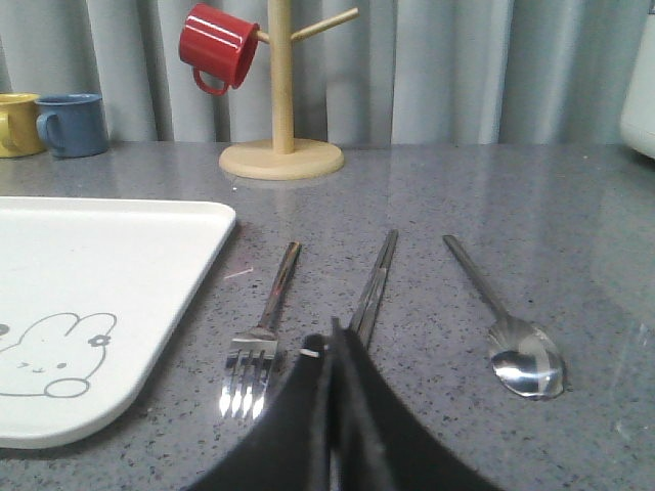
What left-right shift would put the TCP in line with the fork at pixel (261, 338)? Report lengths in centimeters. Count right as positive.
-3.7
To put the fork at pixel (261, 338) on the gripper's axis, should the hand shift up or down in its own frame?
down
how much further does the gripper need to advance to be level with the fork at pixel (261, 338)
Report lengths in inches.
5.0
